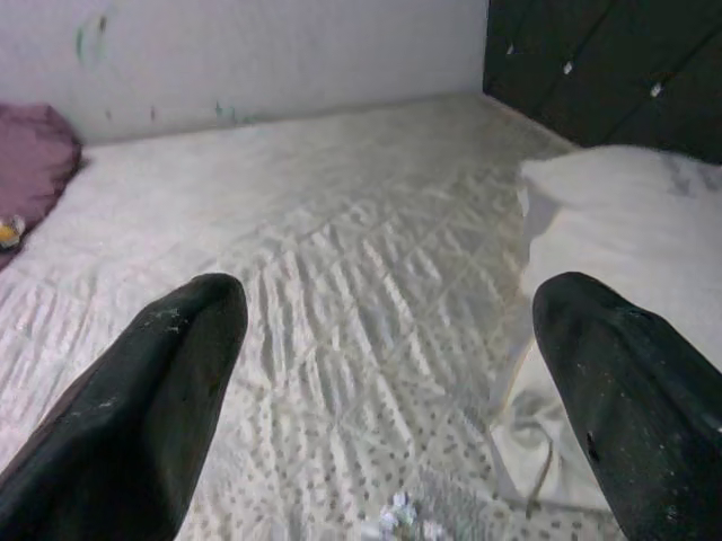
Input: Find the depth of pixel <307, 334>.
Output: 637mm
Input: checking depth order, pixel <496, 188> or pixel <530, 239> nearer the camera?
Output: pixel <530, 239>
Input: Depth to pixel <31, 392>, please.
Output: 588mm
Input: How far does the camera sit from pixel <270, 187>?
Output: 1012mm
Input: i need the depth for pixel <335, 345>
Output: 617mm
